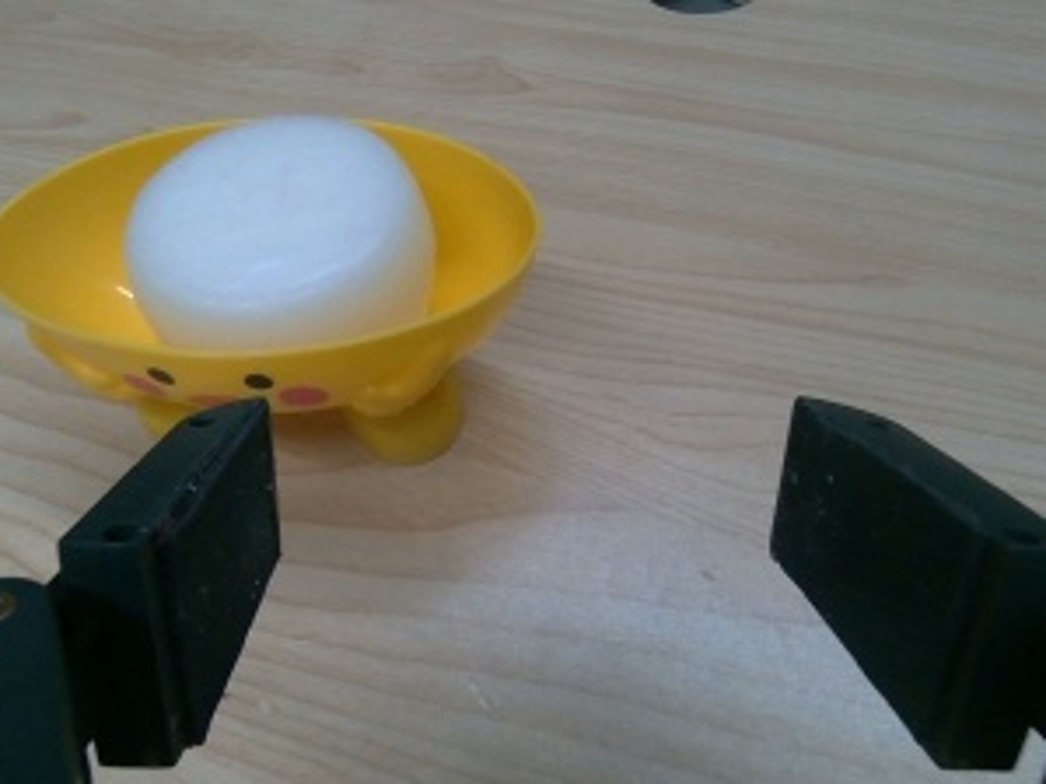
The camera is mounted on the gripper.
Input: Jaw opening for the white ball? Roughly is fine.
Output: around 6 centimetres
Input: What's the as-the-crow-flies distance from the yellow bowl @ (379, 376) to the white ball @ (278, 232)? Roughly is fine.
Output: around 4 centimetres
Input: i need the depth for the white ball
Roughly is fine.
Output: around 15 centimetres
